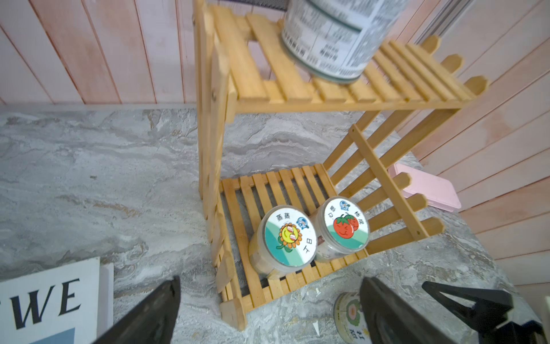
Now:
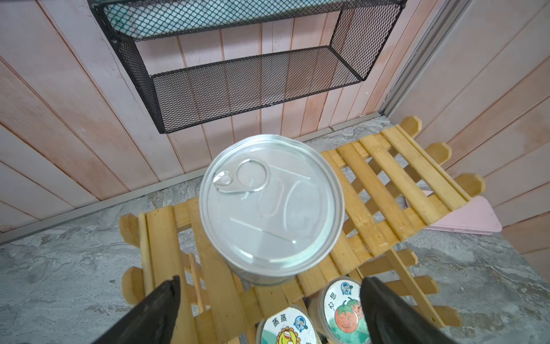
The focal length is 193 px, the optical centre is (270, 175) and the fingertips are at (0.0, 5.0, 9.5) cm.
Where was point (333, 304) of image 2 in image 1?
[333, 215]
